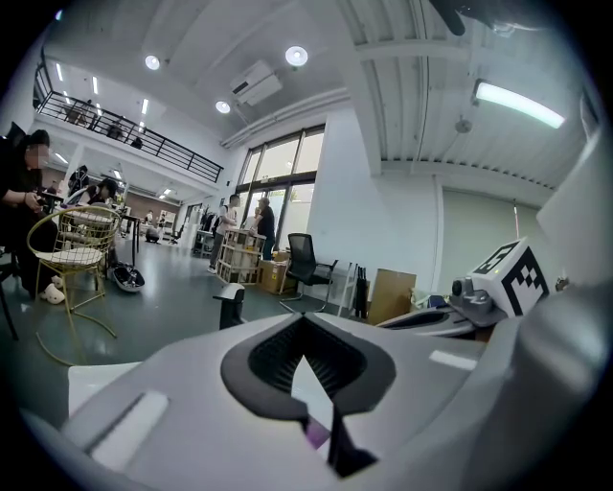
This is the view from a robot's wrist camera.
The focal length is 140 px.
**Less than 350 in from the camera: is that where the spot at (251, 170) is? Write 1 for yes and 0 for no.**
1

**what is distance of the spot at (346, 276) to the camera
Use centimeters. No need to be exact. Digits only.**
220

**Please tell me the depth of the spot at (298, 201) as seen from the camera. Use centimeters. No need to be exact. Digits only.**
347

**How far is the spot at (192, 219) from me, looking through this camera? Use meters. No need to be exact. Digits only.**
4.86

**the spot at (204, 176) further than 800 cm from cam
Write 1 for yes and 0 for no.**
0

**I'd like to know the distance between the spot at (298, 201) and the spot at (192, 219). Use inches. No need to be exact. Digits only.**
174

